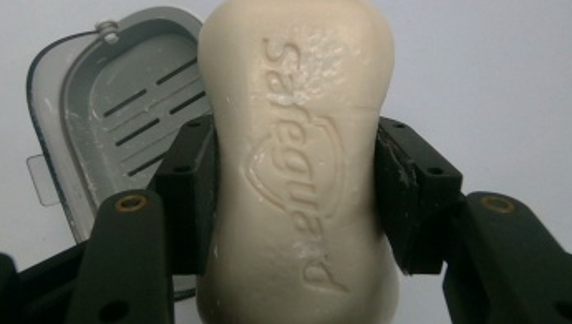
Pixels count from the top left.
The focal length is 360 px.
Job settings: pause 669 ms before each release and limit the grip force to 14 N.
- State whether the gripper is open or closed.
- Closed around the soap
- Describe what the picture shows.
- A black two-fingered gripper holds a cream bar of Safeguard soap above a white surface, with an open grey soap dish behind it on the left.
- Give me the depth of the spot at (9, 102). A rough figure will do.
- Close to 19 cm.
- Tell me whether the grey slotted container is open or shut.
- Open
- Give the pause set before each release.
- 669 ms
